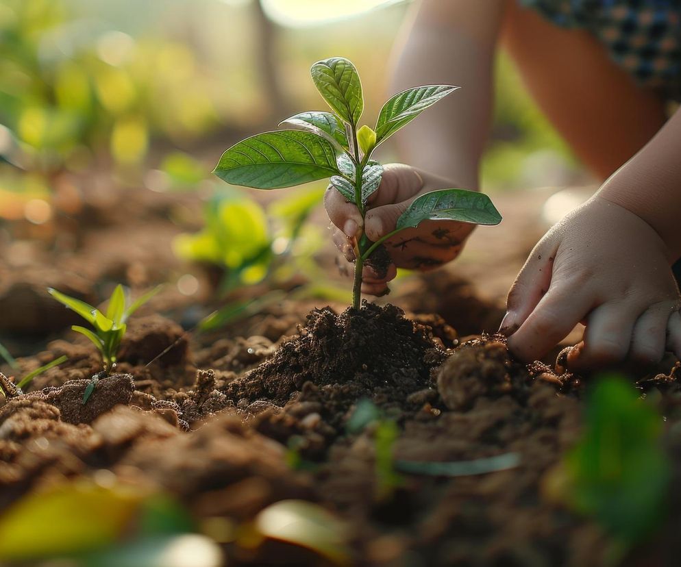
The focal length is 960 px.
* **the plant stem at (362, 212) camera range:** 44.5cm
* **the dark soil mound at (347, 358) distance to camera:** 44.5cm
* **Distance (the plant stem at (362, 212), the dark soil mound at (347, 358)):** 6.8cm
